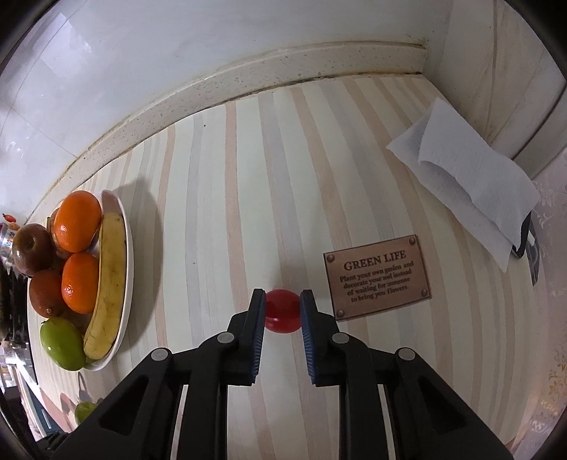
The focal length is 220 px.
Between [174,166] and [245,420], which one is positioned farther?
[174,166]

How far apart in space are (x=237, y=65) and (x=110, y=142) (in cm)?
21.3

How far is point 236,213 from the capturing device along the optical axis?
0.176 meters

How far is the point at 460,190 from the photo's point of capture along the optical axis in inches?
4.99

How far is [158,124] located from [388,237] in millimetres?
301

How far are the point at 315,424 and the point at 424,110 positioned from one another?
12.28 inches

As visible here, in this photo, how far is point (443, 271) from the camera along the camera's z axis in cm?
13.0

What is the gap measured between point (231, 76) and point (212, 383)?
0.900 ft

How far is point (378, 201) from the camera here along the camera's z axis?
15.5 centimetres

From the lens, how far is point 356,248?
0.149 meters

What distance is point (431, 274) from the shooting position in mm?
132

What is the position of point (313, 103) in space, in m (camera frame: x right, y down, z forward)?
(0.034, -0.144, 0.197)

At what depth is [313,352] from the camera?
2.85 inches

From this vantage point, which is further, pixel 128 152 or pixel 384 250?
pixel 128 152

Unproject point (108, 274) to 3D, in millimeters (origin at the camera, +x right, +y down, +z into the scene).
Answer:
(-149, 30, 144)

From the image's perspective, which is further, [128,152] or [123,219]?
[128,152]

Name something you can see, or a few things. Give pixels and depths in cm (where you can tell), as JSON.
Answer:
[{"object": "white paper towel", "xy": [467, 180]}, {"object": "kiwi", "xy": [46, 291]}, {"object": "printed GREEN LIFE plaque", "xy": [377, 276], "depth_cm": 14.1}, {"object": "brown apple", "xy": [32, 247]}, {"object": "striped tablecloth", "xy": [220, 197], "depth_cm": 18.4}, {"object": "white oval plate", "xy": [126, 226], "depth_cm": 16.2}]

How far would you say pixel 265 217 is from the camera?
170mm
